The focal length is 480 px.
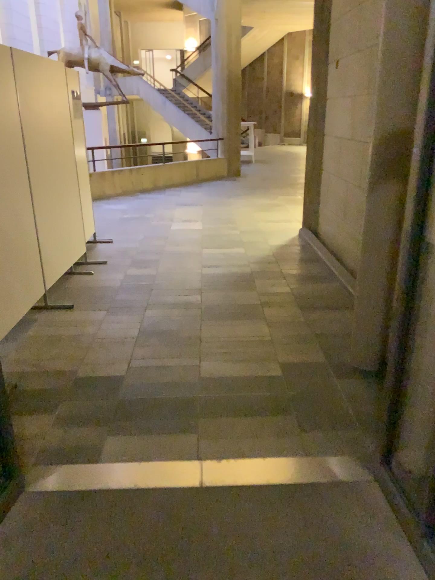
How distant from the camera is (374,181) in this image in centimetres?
259

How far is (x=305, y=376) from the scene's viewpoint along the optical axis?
9.42ft

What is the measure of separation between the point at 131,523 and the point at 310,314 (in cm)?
224

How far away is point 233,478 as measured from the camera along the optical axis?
2084 mm

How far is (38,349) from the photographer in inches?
128

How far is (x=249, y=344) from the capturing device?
10.8ft

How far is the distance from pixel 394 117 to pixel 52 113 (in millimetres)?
2870

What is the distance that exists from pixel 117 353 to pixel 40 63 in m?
2.41

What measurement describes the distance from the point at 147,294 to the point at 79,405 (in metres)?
1.69

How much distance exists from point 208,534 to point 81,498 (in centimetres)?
56

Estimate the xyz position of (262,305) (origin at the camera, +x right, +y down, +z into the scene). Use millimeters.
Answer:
(375, 180, 3904)

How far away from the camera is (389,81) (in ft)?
8.03

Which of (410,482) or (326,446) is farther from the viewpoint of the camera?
(326,446)

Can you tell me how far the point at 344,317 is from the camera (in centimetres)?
366

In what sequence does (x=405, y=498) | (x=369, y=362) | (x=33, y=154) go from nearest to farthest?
(x=405, y=498), (x=369, y=362), (x=33, y=154)

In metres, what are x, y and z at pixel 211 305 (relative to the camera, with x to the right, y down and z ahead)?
(-0.05, 0.18, 3.92)

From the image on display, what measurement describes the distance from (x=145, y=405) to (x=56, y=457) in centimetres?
54

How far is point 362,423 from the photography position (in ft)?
7.87

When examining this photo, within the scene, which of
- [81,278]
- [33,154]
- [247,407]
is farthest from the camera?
[81,278]

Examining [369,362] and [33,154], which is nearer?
[369,362]

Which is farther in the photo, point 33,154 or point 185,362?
point 33,154

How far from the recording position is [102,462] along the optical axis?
2.18m

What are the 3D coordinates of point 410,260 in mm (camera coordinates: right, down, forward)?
(695, -83, 1728)
